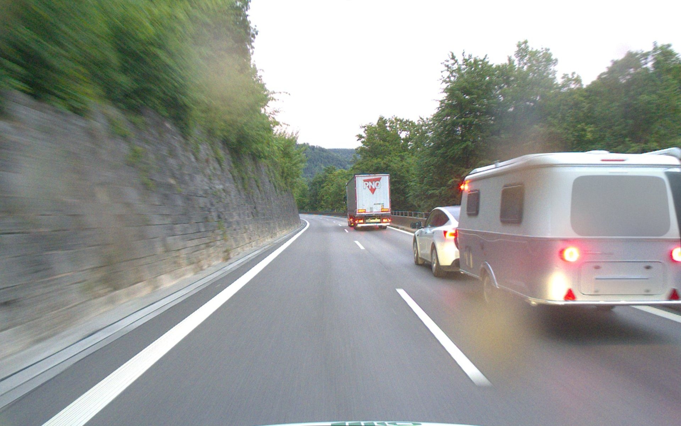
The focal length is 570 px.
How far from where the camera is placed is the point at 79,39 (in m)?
9.62

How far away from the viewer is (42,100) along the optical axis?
9307 mm

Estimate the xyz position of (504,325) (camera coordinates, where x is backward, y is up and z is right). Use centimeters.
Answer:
(-775, -150, 215)

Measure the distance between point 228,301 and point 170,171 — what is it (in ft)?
19.1

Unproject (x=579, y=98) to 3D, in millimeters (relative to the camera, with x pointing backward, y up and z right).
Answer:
(-60238, 11141, 24531)

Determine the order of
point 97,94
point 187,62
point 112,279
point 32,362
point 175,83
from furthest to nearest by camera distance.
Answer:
point 187,62
point 175,83
point 97,94
point 112,279
point 32,362

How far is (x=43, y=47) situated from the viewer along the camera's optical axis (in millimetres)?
8724

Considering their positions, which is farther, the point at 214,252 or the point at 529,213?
the point at 214,252

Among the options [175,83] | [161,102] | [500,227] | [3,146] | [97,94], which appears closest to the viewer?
[3,146]

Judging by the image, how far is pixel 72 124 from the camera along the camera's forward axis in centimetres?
930

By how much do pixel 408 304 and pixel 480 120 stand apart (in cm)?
5538

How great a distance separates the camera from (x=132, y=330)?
24.7 ft

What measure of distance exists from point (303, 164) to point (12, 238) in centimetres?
5628

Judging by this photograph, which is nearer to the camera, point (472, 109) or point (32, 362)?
point (32, 362)

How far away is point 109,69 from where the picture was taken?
11491 mm

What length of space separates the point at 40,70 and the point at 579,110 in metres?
63.3

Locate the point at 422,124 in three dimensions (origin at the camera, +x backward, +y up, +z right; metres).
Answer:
(-78.57, 11.15, 10.49)

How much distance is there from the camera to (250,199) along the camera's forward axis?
1112 inches

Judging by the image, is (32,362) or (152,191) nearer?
(32,362)

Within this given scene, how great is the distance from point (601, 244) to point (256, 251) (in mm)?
18260

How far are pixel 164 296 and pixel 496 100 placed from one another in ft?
189

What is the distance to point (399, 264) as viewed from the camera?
16.4 meters

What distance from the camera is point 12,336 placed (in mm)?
6035
